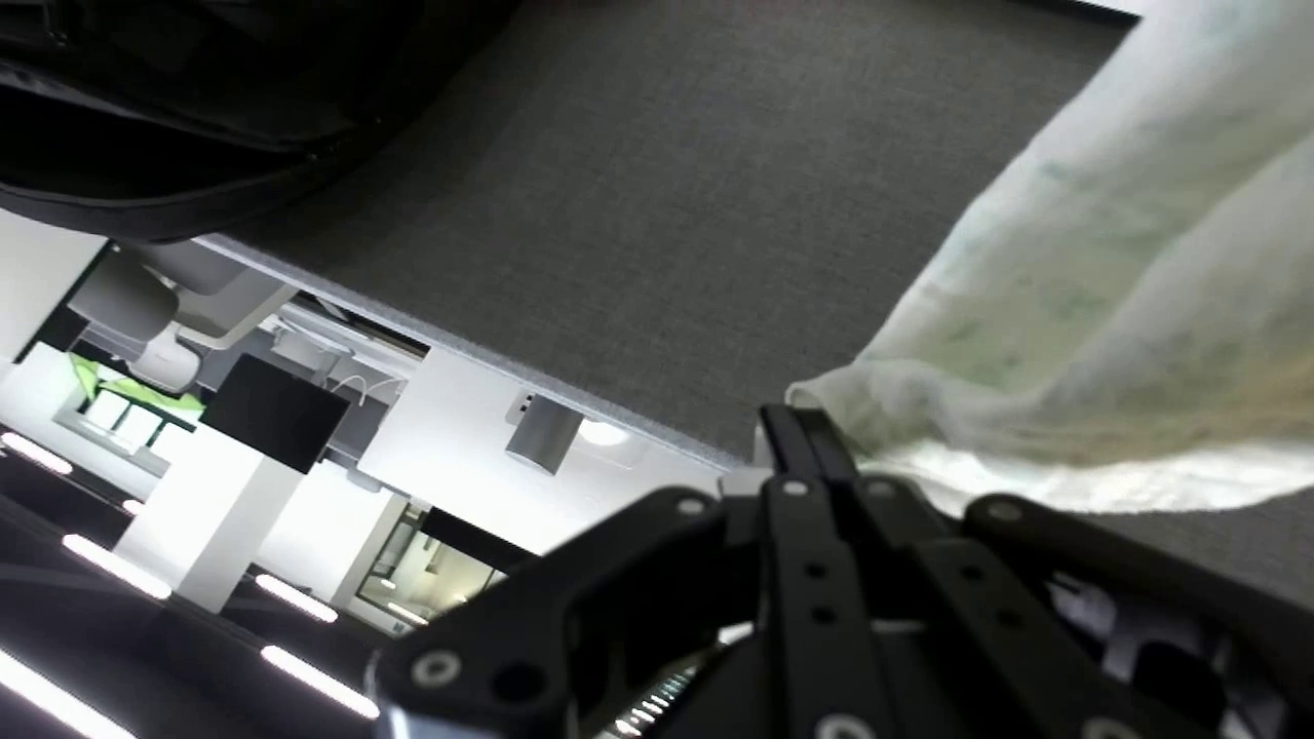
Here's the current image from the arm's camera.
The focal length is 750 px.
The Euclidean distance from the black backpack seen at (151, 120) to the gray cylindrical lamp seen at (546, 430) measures four hundred fourteen millimetres.
